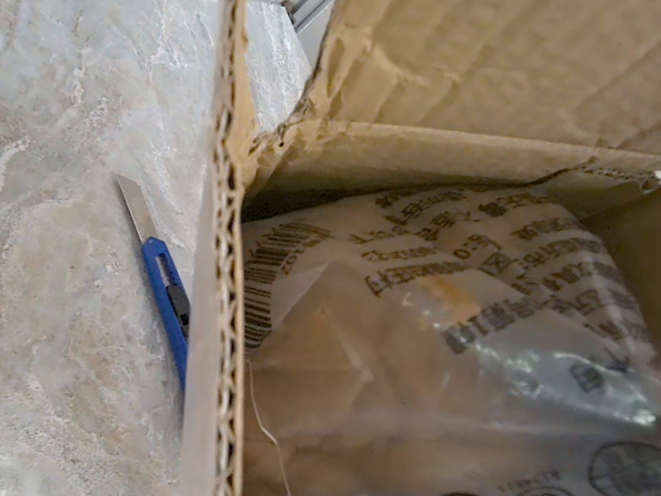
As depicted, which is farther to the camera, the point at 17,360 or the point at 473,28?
the point at 17,360

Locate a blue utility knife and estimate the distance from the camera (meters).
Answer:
(167, 284), 0.392 meters

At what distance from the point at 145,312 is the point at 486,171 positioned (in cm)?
28.3

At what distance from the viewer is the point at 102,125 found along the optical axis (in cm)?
41.6

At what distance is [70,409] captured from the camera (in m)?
0.30

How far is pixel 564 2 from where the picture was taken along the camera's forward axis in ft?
0.36

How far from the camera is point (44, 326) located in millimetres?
310

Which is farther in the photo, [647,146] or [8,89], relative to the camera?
[8,89]

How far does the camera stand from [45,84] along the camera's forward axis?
0.38 meters

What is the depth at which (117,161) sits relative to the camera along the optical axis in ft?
1.36

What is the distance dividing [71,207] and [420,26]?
32.3cm

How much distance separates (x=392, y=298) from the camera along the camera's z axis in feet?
0.43

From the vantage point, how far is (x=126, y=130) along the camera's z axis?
43.4cm

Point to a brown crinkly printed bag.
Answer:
(449, 416)

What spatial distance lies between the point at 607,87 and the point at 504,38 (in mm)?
34

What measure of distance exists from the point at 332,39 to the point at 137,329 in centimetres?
30.8

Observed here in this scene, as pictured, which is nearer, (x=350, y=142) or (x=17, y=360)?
(x=350, y=142)

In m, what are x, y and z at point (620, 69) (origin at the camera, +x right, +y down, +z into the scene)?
(0.056, -0.033, 0.132)

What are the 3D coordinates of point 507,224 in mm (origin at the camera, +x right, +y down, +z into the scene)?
(47, -5, 168)
